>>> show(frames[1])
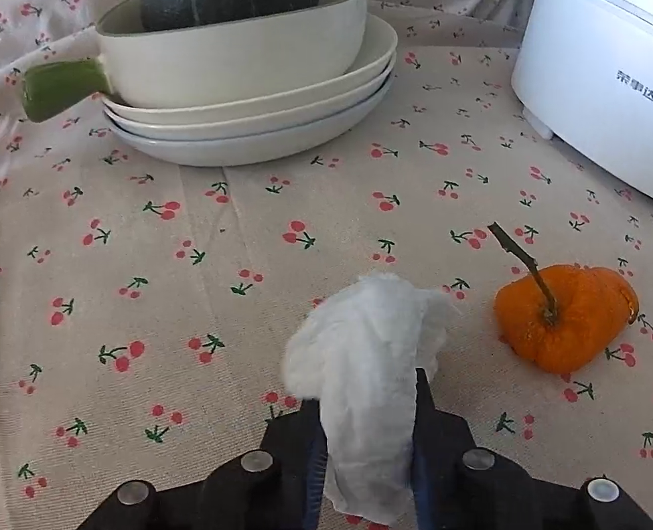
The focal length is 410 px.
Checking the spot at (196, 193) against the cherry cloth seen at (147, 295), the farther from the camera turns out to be the spot at (196, 193).
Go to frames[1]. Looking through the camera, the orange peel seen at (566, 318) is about 12.1 cm away.
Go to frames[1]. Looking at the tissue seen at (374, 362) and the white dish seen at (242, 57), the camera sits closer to the tissue.
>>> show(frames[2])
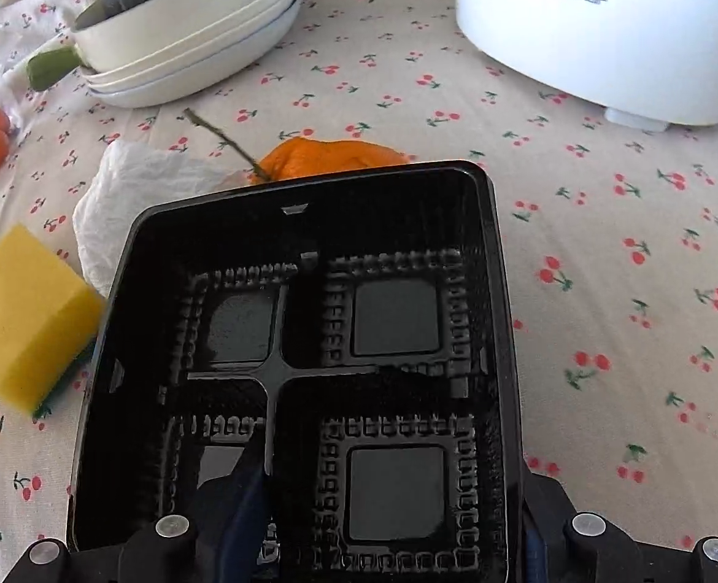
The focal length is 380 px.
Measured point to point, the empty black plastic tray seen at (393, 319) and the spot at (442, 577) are 7.2 cm apart.
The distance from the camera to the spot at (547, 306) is 15.0 cm.
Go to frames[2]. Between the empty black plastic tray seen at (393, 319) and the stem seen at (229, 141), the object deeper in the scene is the stem.
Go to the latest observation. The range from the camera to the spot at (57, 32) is 30.4 cm.
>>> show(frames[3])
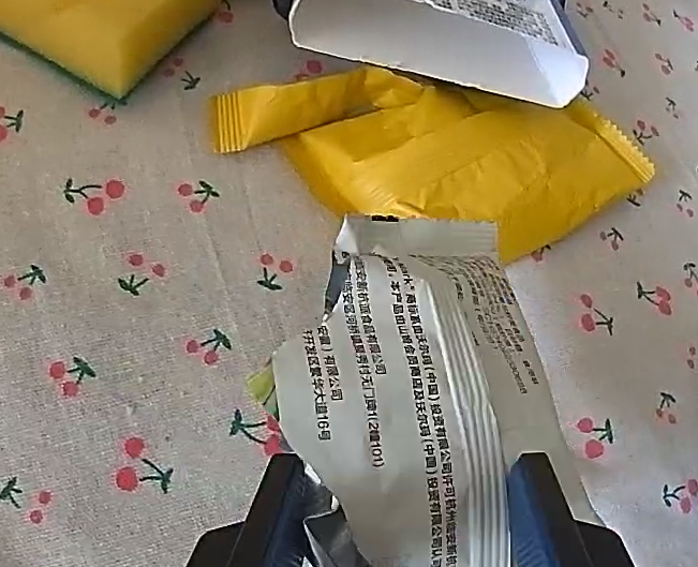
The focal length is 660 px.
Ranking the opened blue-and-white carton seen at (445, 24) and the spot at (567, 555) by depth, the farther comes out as the opened blue-and-white carton seen at (445, 24).
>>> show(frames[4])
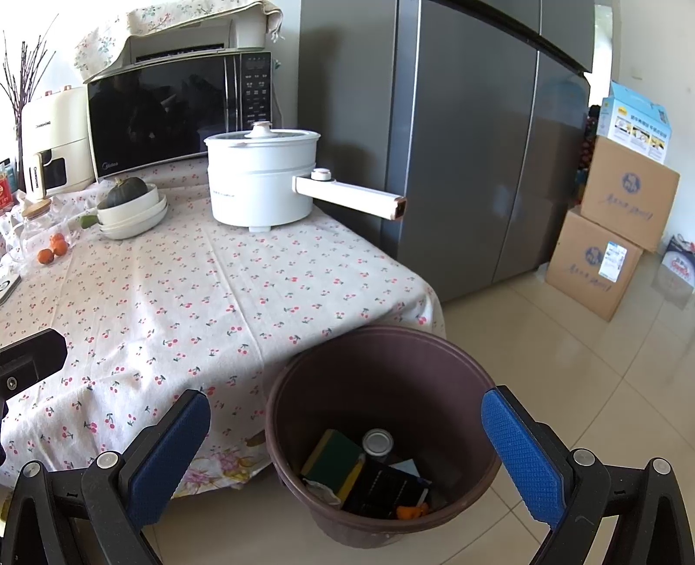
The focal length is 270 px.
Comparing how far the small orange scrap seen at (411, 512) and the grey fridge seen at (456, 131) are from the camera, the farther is the grey fridge.
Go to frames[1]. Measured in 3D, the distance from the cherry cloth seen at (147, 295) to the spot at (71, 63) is 12.8 cm.
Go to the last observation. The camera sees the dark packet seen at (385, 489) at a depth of 38.1 cm.
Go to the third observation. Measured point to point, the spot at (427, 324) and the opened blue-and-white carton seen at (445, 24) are 10.1 cm apart.
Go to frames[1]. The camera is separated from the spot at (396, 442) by 8.6 cm.
